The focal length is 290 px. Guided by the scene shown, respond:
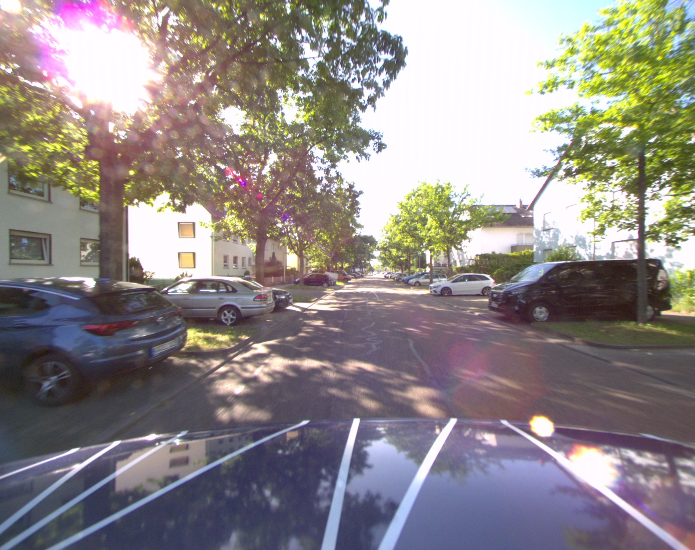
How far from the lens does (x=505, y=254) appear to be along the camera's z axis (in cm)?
2723

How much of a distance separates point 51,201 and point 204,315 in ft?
35.5

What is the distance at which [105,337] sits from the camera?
3546 mm

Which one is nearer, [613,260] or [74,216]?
[74,216]

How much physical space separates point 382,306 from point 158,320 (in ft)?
33.9

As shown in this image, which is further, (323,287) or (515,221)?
(515,221)

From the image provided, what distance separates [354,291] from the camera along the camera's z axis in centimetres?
2414

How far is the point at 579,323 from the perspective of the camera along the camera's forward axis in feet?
30.6

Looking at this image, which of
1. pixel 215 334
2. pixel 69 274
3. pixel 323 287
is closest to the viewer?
pixel 215 334

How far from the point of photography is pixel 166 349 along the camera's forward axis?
4.30 meters

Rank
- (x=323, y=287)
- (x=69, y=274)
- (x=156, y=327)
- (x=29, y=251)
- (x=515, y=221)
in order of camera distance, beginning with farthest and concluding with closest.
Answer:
(x=515, y=221)
(x=323, y=287)
(x=69, y=274)
(x=29, y=251)
(x=156, y=327)

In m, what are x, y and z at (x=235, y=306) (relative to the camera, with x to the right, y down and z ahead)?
(-3.22, 0.90, 8.44)

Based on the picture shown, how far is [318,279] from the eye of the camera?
97.5ft

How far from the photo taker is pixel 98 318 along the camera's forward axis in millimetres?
3663

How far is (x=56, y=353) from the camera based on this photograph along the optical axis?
3325 mm

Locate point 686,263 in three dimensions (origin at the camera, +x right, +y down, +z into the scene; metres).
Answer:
(14.56, -0.51, 11.76)

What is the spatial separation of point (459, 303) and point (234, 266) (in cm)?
2463

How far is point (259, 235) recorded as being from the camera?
51.5ft

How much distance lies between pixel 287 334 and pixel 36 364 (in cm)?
528

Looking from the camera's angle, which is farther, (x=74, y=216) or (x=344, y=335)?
(x=74, y=216)

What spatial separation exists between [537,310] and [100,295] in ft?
33.3

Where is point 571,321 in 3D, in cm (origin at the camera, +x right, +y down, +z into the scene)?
(771, 160, 958)

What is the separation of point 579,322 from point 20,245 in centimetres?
2196
